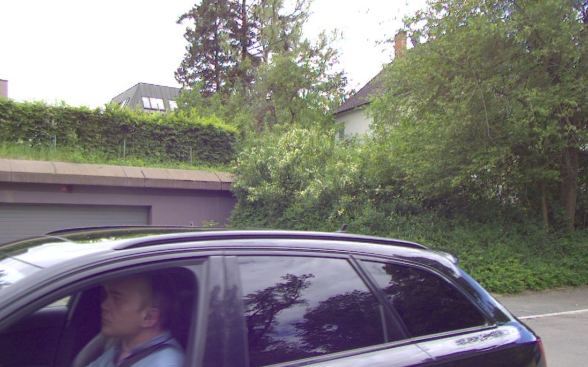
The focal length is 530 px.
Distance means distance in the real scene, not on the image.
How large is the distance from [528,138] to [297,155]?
703 cm

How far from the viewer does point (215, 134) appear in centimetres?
2081

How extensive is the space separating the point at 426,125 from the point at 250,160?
19.0 feet

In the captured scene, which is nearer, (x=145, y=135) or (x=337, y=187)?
(x=337, y=187)

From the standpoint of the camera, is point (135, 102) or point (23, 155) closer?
point (23, 155)

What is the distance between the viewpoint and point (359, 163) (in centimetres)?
1540

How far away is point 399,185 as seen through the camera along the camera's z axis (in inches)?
622

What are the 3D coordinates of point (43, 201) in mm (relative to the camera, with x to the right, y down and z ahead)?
(-7816, 508, 15627)

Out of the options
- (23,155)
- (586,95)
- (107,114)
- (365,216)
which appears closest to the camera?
(586,95)

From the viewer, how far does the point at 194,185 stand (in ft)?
61.0

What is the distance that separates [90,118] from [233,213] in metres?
5.93

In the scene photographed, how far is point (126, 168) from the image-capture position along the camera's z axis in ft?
55.5

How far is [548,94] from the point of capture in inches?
505

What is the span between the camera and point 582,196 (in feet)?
52.2

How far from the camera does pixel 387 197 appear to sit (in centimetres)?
1495

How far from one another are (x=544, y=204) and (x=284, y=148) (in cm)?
752

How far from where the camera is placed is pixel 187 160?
1976 cm

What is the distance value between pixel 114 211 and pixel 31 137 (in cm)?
362

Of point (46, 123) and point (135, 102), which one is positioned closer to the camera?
point (46, 123)

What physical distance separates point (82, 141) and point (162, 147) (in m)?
3.06

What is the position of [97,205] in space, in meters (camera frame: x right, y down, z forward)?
(-6.44, 0.67, 16.66)

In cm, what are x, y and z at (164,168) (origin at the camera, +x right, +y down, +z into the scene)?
(-448, -50, 1787)

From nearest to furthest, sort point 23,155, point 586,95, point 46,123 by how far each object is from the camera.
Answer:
point 586,95 < point 23,155 < point 46,123
